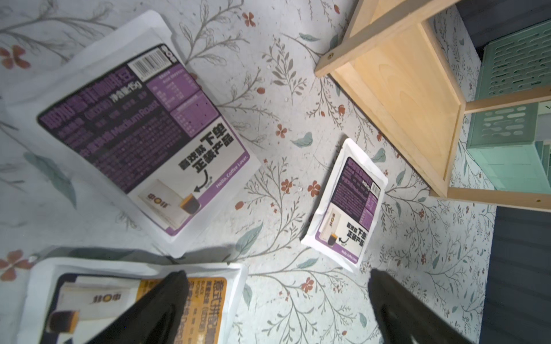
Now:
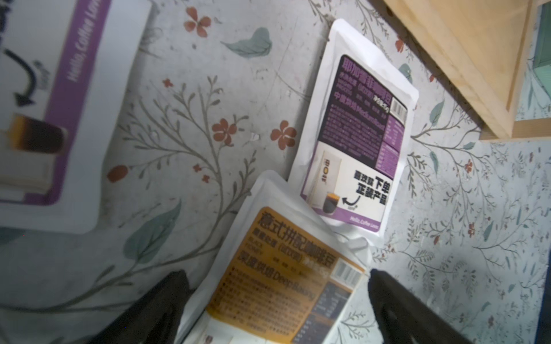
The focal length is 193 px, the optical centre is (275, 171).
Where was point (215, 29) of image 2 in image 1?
[288, 134]
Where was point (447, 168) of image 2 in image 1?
[407, 213]
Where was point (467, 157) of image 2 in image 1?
[420, 207]
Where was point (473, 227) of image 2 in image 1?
[424, 257]
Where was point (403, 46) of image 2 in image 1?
[381, 137]
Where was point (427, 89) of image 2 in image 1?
[395, 162]
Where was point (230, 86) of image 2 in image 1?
[291, 162]
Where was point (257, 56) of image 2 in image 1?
[305, 146]
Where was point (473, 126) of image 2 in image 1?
[425, 186]
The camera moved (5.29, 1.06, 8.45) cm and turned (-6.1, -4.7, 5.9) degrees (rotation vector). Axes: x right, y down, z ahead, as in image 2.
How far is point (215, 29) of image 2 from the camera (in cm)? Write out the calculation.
Match in image 1: (288, 134)
Lens distortion: small, but non-square pixels can throw off triangulation
Estimated depth ≈ 9.6 cm
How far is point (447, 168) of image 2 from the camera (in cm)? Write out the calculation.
Match in image 1: (407, 213)
Lens distortion: small
With the camera's turn undone = (407, 213) rotated by (6.1, 4.7, -5.9) degrees = (432, 179)
Parallax in x = 432 − 447 = -15 px
Pixels from centre = 432 − 275 = 157 px
Depth = (focal length × move right − pixels from centre × move ahead) ÷ parallax = (193 × 5.29 − 157 × 8.45) ÷ (-15) = (1020.97 − 1326.65) ÷ (-15) = -305.68 ÷ (-15) = 20.4 cm
